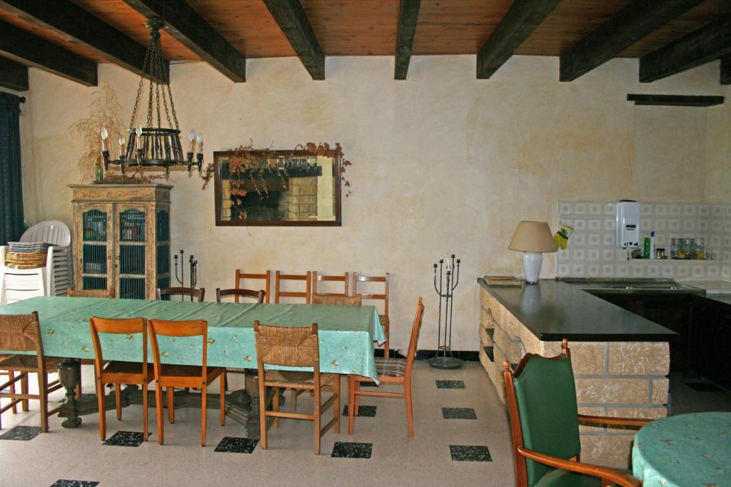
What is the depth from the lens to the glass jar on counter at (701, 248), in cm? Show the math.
Edges: (701, 237), (701, 260)
True size across the view: about 21.3 cm
Size in pixels = 260 - 237 = 23 px
Focal length: about 520 px
Depth = focal length * true size / size in pixels = 520 * 21.3 / 23 = 481.6 cm
